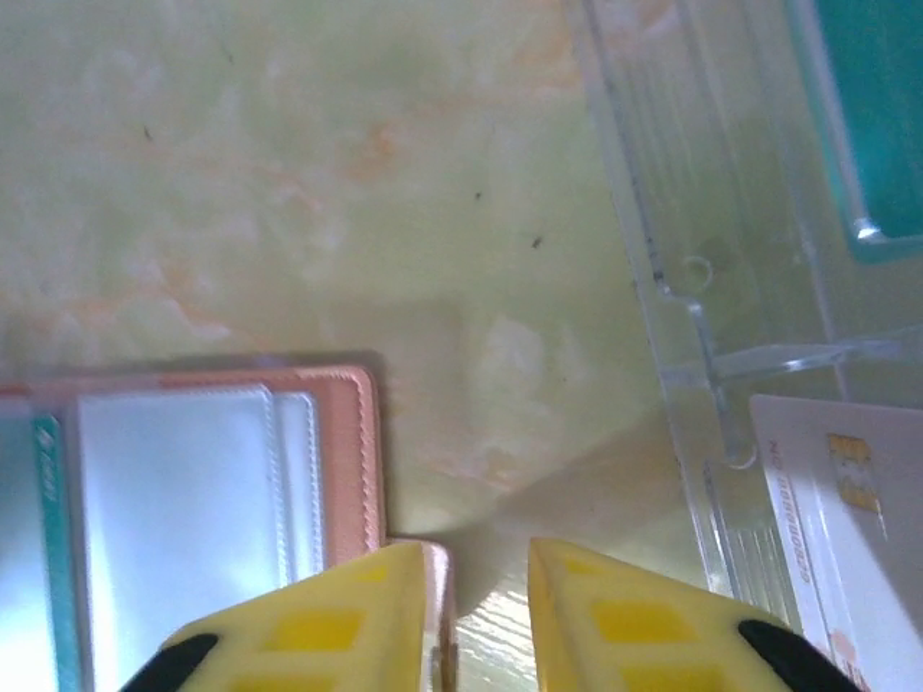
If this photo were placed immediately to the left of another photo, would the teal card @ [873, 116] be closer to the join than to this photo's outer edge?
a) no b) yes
b) yes
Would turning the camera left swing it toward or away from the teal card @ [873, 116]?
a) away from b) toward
a) away from
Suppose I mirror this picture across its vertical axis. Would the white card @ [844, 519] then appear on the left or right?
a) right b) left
b) left
